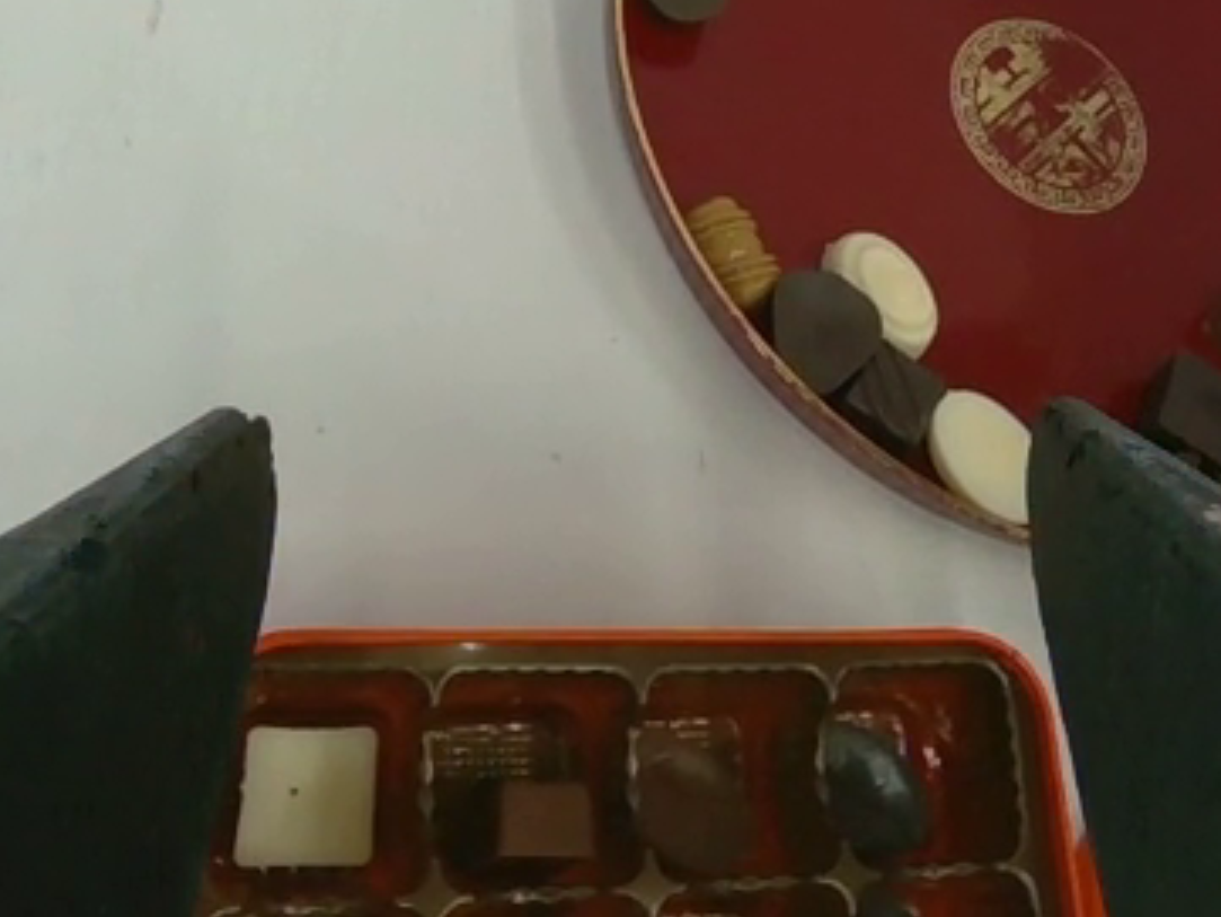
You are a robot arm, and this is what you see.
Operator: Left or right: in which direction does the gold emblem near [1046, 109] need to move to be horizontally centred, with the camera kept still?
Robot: Left.
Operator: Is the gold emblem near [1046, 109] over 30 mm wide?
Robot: Yes.
